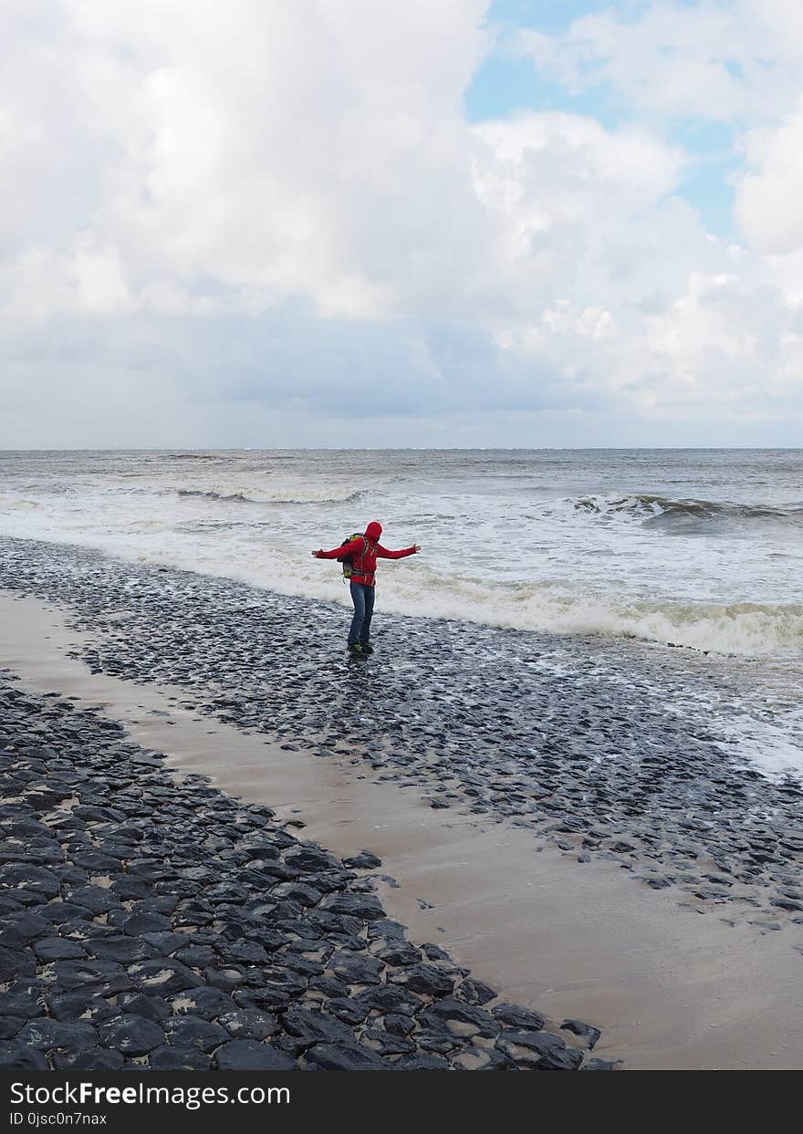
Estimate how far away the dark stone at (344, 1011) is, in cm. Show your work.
Edges: (328, 1000), (363, 1022)
Physical size ≈ 21.9 cm
Size in the image = √((363 − 328)² + (1022 − 1000)²) = 41 px
Focal length ≈ 750 px
Distance = focal length × physical size / size in the image = 750 × 21.9 / 41 = 400.6 cm
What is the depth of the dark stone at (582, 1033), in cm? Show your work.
Edges: (563, 1021), (597, 1042)
Physical size ≈ 21.8 cm
Size in the image = √((597 − 563)² + (1042 − 1021)²) = 40 px
Distance = focal length × physical size / size in the image = 750 × 21.8 / 40 = 408.8 cm
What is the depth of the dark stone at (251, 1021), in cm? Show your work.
Edges: (218, 1019), (276, 1027)
Physical size ≈ 30.0 cm
Size in the image = √((276 − 218)² + (1027 − 1019)²) = 59 px
Distance = focal length × physical size / size in the image = 750 × 30.0 / 59 = 381.4 cm
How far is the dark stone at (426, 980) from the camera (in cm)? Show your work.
Edges: (392, 975), (454, 986)
Physical size ≈ 36.8 cm
Size in the image = √((454 − 392)² + (986 − 975)²) = 63 px
Distance = focal length × physical size / size in the image = 750 × 36.8 / 63 = 438.1 cm
